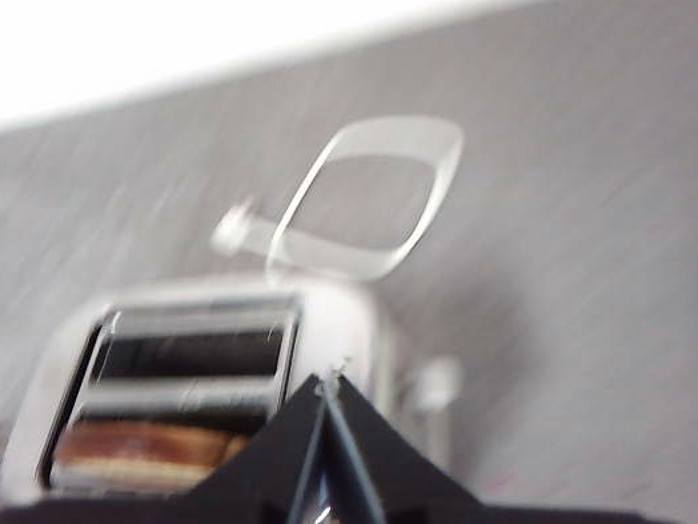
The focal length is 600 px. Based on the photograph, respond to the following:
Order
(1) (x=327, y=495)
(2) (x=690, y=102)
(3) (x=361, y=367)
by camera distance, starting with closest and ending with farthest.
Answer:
(1) (x=327, y=495)
(3) (x=361, y=367)
(2) (x=690, y=102)

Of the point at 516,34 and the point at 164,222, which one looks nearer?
the point at 516,34

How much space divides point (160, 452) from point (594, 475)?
0.290 metres

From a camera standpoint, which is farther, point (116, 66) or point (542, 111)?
point (116, 66)

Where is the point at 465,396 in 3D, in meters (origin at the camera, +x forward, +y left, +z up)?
(0.480, -0.093, -0.107)

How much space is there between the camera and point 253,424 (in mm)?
339

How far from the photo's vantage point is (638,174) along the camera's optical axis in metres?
0.524

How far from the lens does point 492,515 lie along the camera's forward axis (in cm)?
5.8

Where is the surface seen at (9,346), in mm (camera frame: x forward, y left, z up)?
(725, 412, -102)

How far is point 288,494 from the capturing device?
0.264 ft

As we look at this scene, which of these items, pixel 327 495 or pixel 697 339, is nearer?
pixel 327 495

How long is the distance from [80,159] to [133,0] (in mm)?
243

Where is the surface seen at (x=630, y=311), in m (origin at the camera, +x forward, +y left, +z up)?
(0.465, -0.215, -0.038)

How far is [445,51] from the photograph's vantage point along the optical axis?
0.693 m

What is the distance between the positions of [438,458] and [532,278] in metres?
0.184

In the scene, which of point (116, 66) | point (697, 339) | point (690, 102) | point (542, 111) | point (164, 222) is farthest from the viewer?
point (116, 66)

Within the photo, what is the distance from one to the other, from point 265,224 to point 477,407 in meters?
0.314

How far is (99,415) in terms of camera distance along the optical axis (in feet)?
1.222

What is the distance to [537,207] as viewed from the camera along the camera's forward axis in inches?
21.50

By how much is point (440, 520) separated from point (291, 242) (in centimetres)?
58.6

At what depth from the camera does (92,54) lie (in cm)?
87.2

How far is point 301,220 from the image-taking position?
0.648 m

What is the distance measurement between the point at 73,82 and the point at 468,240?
70.4 centimetres
